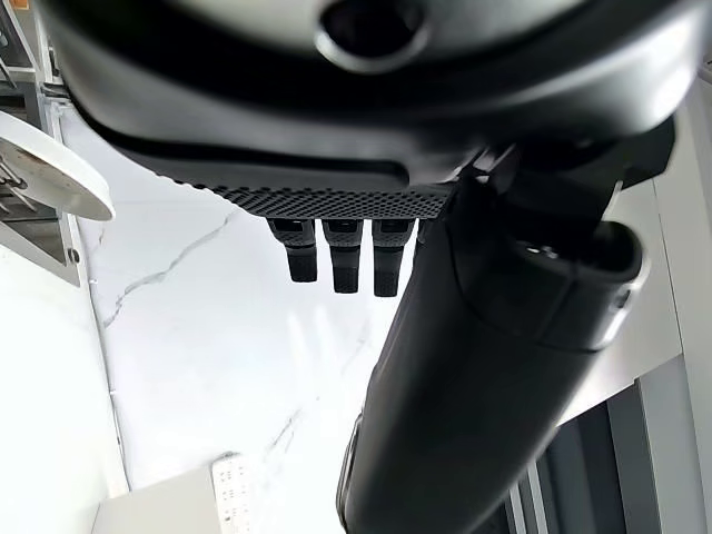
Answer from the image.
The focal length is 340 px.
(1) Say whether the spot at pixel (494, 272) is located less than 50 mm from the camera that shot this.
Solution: No
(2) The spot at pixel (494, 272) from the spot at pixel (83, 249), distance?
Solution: Around 742 mm
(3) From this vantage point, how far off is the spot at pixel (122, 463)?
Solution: Around 558 mm
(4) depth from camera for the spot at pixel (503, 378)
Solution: Around 70 mm
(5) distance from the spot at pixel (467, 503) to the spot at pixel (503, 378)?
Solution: Around 40 mm
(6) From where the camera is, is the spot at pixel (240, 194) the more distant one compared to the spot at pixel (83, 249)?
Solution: No
